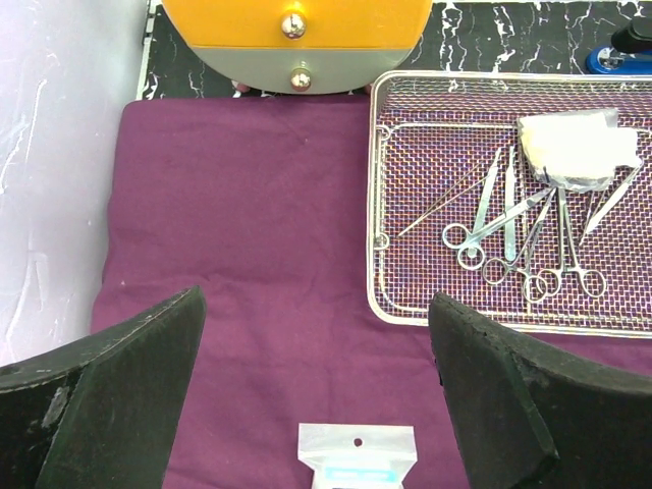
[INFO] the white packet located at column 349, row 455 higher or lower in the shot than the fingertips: Lower.
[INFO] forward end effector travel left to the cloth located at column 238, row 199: 247 millimetres.
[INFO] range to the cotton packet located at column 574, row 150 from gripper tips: 382 millimetres.
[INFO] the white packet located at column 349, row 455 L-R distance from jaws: 30 millimetres right.
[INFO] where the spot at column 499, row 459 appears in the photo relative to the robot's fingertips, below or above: Below.
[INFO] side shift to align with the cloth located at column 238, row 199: 89 millimetres left.
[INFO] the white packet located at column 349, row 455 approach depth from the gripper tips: 6 millimetres.
